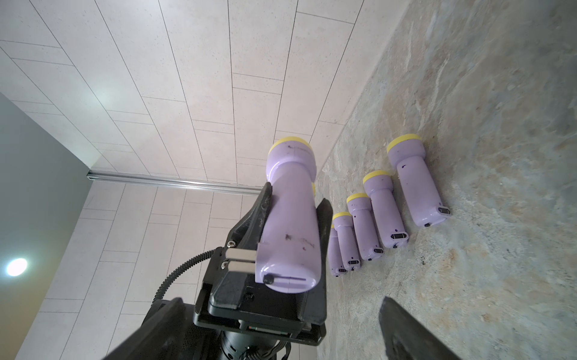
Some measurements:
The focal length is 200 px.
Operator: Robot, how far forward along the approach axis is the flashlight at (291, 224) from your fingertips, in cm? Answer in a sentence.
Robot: Looking down the gripper's axis, the fingertips are behind the flashlight at (291, 224) by 5.0 centimeters.
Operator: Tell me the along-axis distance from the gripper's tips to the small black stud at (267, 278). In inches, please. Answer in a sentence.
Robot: Along the gripper's pointing direction, the small black stud at (267, 278) lies ahead of the fingertips by 1.0 inches.
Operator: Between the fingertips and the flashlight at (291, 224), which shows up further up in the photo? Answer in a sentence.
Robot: In the photo, the flashlight at (291, 224) appears further up.
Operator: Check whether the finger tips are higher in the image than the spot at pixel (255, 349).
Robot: Yes.
